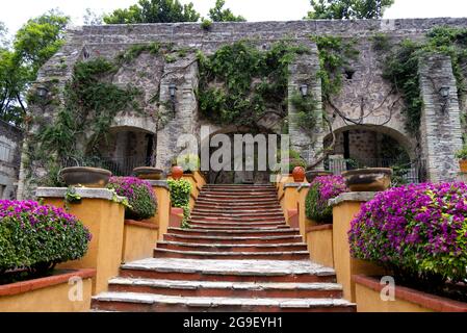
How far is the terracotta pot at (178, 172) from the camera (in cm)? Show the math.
Edges: (177, 165), (177, 179)
True size ~ 32.0 cm
Size in the image = 179 - 165 = 14 px
Focal length ~ 360 px
Depth = focal length * true size / size in the image = 360 * 32.0 / 14 = 822.9 cm
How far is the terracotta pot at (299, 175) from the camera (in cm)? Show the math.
Edges: (298, 166), (298, 182)
True size ~ 36.4 cm
Size in the image = 182 - 166 = 16 px
Depth = focal length * true size / size in the image = 360 * 36.4 / 16 = 819.0 cm
